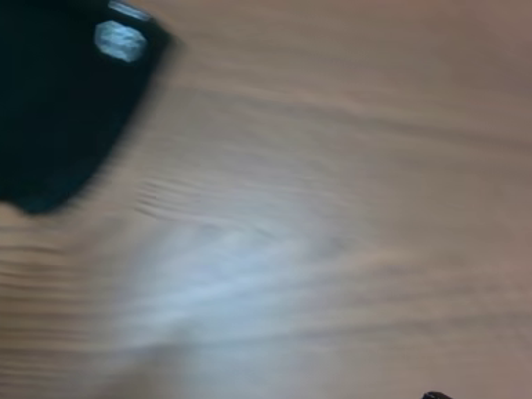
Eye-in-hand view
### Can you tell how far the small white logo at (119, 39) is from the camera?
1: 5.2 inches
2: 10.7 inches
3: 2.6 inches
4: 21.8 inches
2

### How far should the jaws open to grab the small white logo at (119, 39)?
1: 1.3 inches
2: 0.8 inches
2

